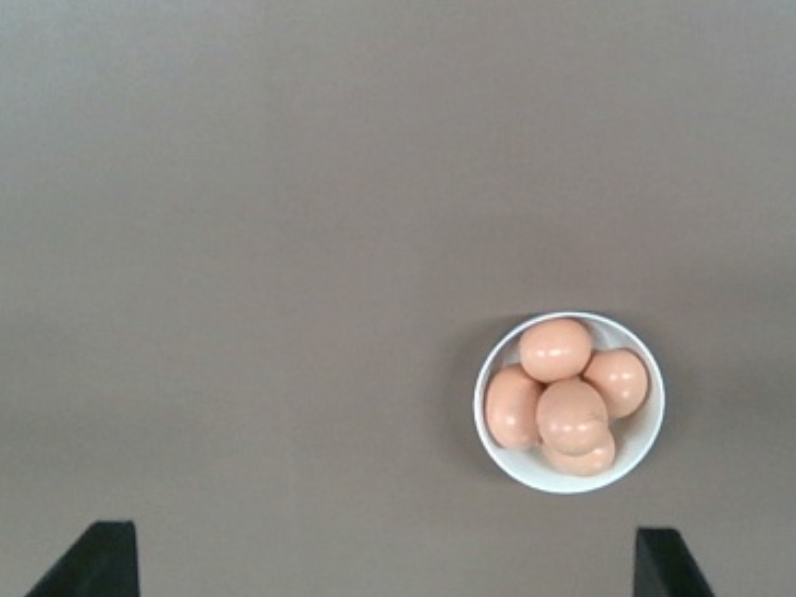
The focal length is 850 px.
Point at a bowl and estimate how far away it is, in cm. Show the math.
Pixel: (635, 431)
Edge pixels: (475, 402), (663, 402)
Span in the image = 663 - 475 = 188 px
True span ≈ 12.0 cm
Distance = focal length × true span / span in the image = 850 × 12.0 / 188 = 54.3 cm
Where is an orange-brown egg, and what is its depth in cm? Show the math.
Pixel: (510, 407)
Edge pixels: (509, 446), (516, 366)
Span in the image = √((516 - 509)² + (446 - 366)²) = 80 px
True span ≈ 5.0 cm
Distance = focal length × true span / span in the image = 850 × 5.0 / 80 = 53.1 cm
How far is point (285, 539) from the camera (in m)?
0.593
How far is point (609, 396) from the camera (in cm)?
52.7
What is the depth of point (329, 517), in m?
0.590
